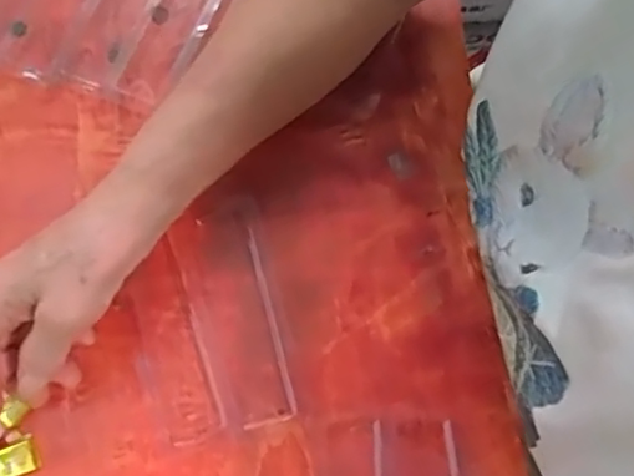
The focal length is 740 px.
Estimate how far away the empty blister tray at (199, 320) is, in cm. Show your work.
Edges: (189, 210), (240, 431)
Real size ~ 13.2 cm
Size in pixels = sqrt((240 - 189)**2 + (431 - 210)**2) = 227 px
Distance = focal length * real size / size in pixels = 740 * 13.2 / 227 = 43.0 cm
